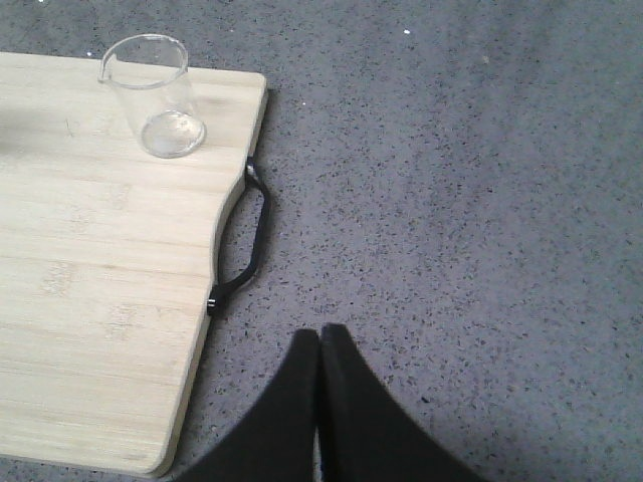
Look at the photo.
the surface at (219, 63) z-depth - 40.9 centimeters
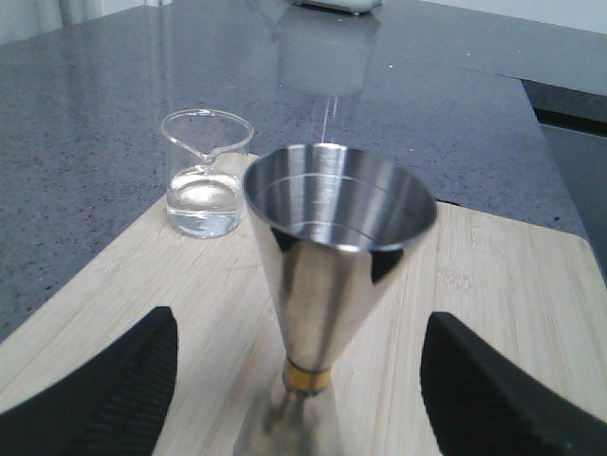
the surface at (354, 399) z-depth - 19.7 centimeters
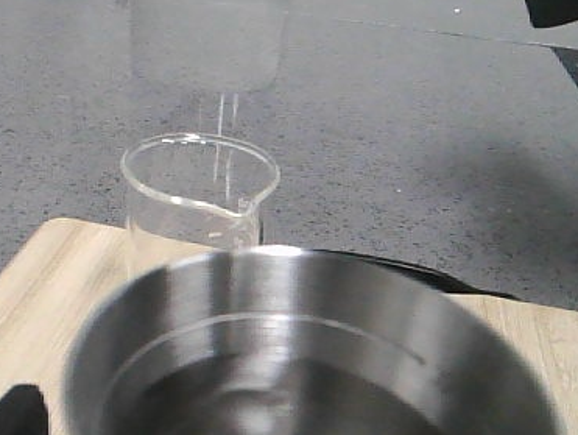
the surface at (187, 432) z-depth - 12.1 centimeters
